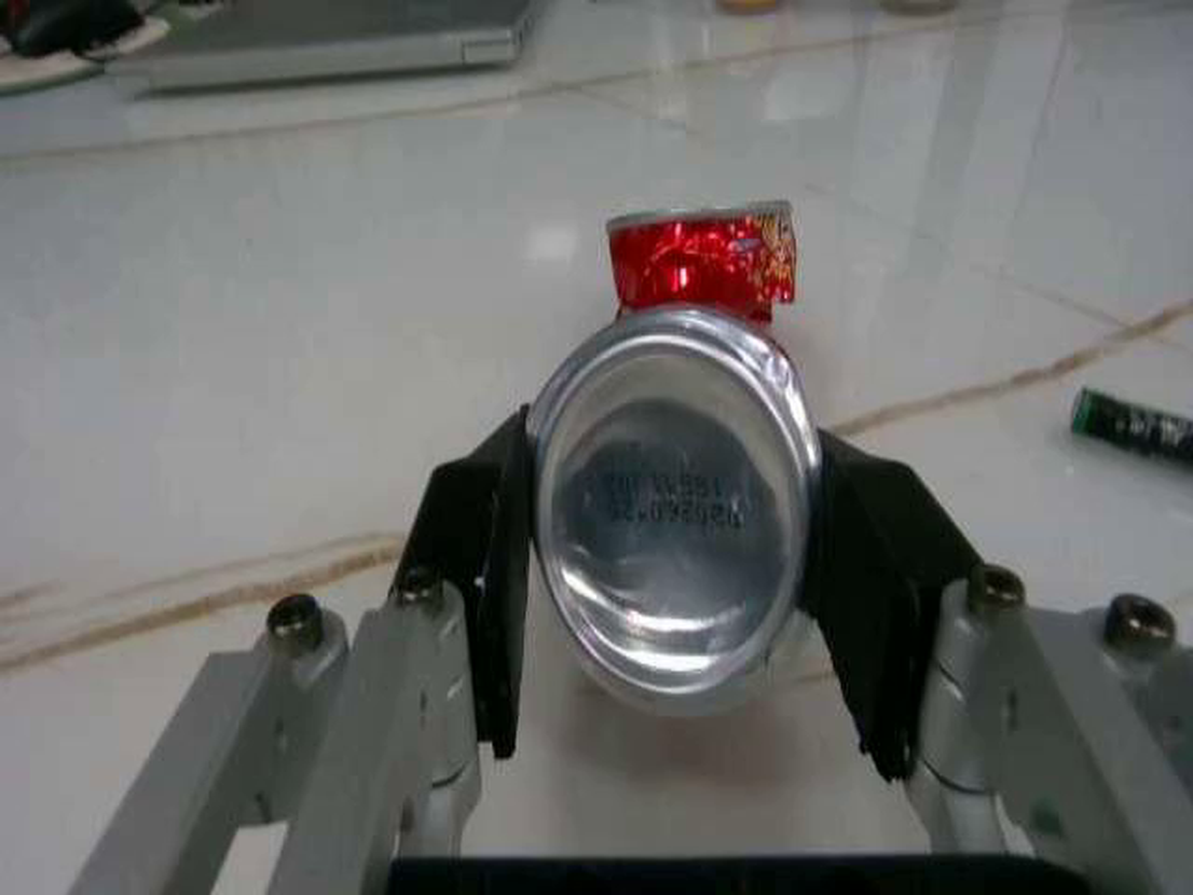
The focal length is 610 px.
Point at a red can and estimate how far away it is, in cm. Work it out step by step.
Pixel: (727, 260)
Opposite edges: (614, 274), (794, 259)
Span in pixels = √((794 - 614)² + (274 - 259)²) = 181 px
Real span ≈ 4.9 cm
Distance from the camera = focal length × real span / span in pixels = 610 × 4.9 / 181 = 16.5 cm
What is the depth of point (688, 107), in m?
0.36
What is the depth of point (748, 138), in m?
0.33
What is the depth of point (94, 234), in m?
0.32
